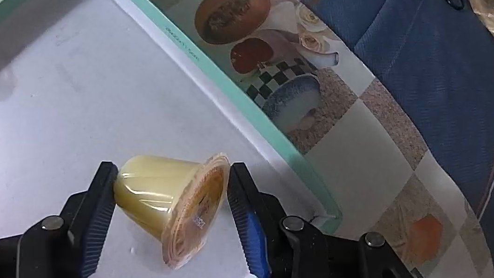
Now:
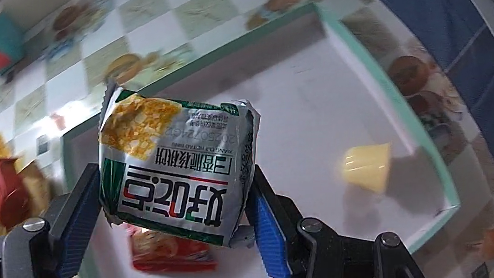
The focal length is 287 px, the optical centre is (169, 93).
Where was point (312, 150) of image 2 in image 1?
[76, 150]
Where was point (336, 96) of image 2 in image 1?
[110, 65]
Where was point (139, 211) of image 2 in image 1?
moved
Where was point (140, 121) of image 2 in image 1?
moved
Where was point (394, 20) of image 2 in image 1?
out of view
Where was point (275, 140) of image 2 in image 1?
[32, 141]
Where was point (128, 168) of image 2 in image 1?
moved
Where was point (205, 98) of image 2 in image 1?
out of view
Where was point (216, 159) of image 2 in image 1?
moved
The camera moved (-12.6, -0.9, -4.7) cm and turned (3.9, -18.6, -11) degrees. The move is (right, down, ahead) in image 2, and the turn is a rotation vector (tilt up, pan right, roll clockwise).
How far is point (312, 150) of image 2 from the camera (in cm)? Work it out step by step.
Match in image 1: (76, 150)
Lens distortion: too large to triangulate
Depth by eye ≈ 21.2 cm
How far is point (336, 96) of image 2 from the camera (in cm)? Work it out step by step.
Match in image 1: (110, 65)
Lens distortion: too large to triangulate
Depth by eye ≈ 22.4 cm
